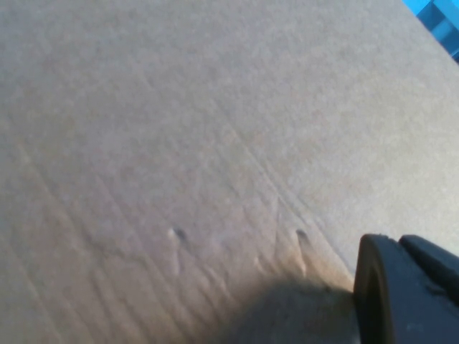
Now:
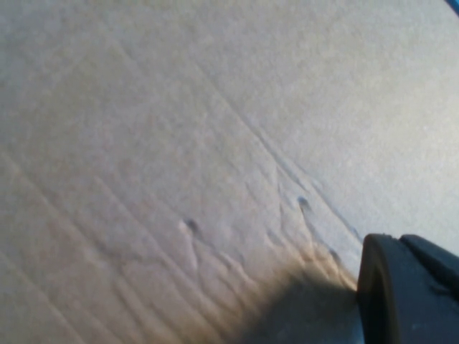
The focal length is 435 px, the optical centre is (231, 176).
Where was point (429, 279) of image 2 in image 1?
on the gripper
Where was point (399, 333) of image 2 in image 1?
on the gripper
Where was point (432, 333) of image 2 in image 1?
on the gripper
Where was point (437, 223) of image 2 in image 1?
out of view
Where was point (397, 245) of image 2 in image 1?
on the gripper
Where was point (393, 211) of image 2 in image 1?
out of view
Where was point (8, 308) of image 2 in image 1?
out of view
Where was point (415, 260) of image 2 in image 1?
on the gripper
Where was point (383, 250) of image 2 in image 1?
on the gripper
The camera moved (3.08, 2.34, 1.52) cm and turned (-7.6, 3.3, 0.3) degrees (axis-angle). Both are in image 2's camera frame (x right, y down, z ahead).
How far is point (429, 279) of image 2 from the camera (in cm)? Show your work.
Match in image 1: it moves with the camera, so can't triangulate
Depth by eye ≈ 9.2 cm
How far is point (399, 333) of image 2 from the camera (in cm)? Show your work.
Match in image 1: it moves with the camera, so can't triangulate
Depth by eye ≈ 7.3 cm
